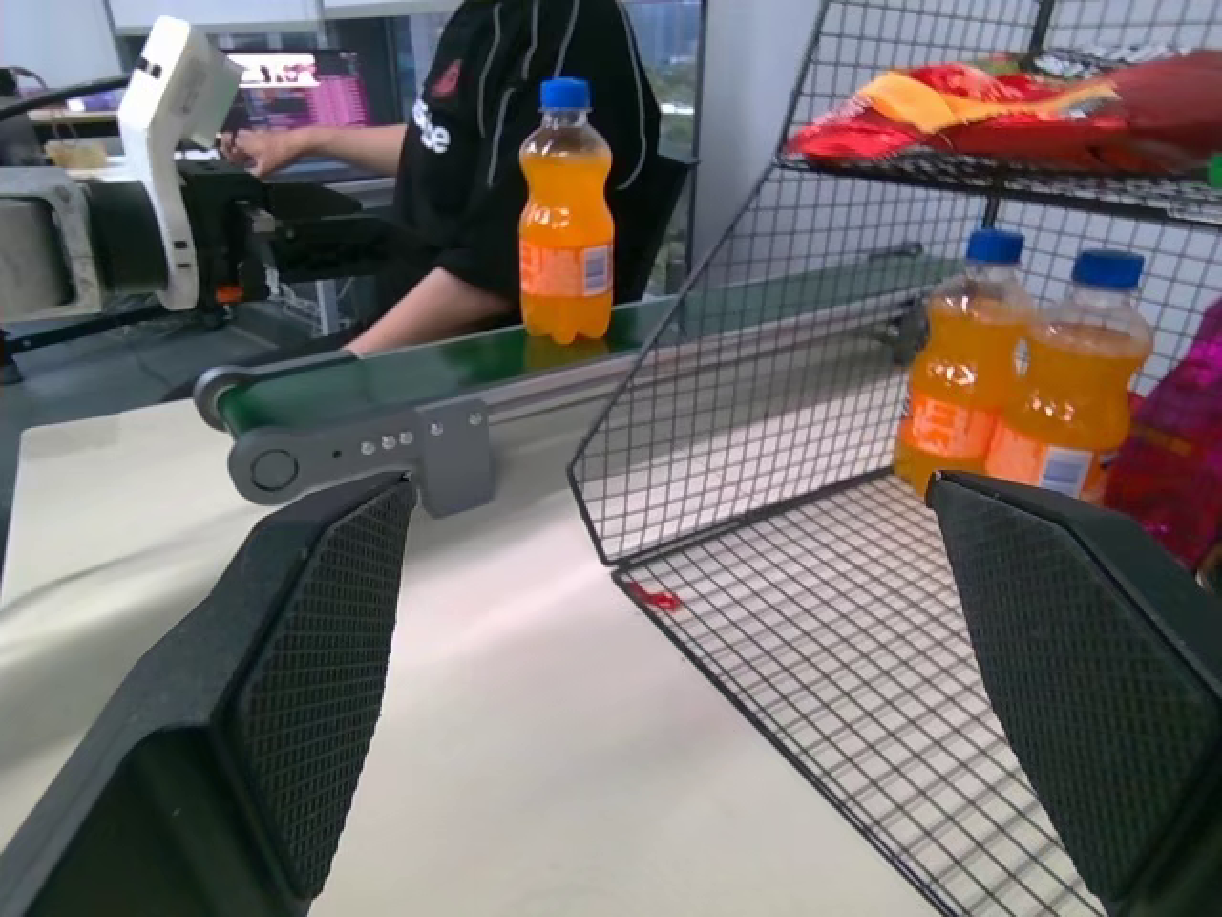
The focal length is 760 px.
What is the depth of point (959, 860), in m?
0.257
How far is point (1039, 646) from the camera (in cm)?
7.7
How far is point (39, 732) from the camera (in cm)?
30.8
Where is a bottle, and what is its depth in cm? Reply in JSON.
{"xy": [566, 230], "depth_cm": 49.4}
